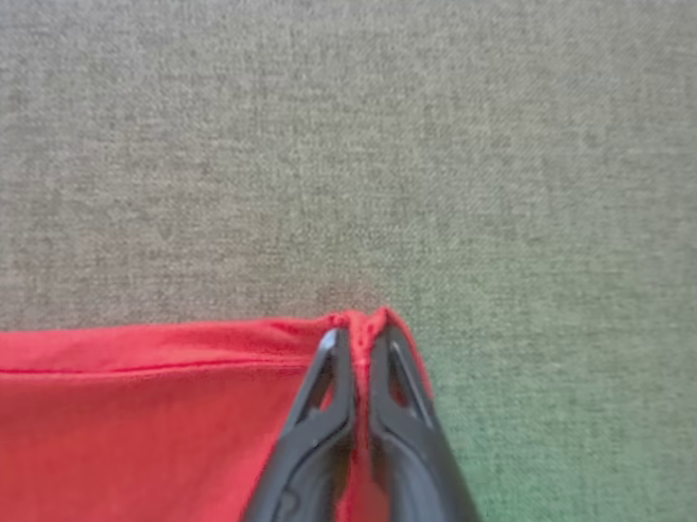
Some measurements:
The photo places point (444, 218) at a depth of 107 mm.
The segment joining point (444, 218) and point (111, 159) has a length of 68 mm.
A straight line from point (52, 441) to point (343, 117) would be 84 mm long.
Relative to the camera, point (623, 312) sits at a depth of 106 mm.
